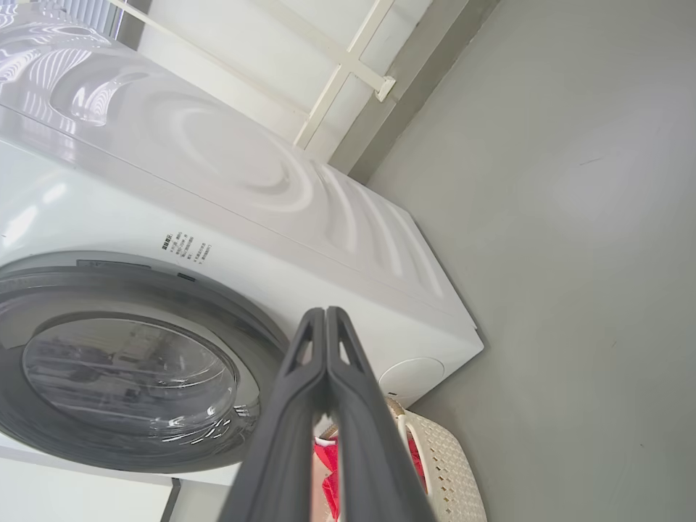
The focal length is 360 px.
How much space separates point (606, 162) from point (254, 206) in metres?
0.540

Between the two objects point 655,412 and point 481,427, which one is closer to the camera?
point 655,412

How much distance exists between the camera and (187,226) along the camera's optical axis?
384mm

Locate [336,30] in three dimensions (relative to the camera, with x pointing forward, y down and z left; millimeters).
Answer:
(1250, -776, 43)

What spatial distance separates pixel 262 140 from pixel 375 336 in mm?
476

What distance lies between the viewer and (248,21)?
117.9 centimetres

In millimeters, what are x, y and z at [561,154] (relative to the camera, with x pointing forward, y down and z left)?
(668, -186, -371)

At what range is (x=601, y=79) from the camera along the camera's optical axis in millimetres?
657

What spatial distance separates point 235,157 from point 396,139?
785 millimetres

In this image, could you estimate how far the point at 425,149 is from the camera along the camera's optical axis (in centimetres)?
108.3

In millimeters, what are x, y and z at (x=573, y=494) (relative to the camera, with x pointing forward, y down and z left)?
(424, 283, -273)

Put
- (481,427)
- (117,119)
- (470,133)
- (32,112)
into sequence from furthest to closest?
(470,133), (481,427), (117,119), (32,112)

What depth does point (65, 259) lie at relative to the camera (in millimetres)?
365

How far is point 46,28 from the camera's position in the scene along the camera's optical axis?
1.769 feet

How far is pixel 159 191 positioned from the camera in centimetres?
38.7

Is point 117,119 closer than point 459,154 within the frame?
Yes

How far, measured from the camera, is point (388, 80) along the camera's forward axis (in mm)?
1277

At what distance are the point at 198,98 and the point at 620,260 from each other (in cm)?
76.9

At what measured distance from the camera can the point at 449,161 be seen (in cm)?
95.1

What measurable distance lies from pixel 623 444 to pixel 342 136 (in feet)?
4.228

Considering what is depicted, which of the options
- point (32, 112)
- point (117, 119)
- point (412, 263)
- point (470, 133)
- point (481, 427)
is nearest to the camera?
point (32, 112)

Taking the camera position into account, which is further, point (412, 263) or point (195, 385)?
point (412, 263)

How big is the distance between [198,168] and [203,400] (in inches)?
15.31
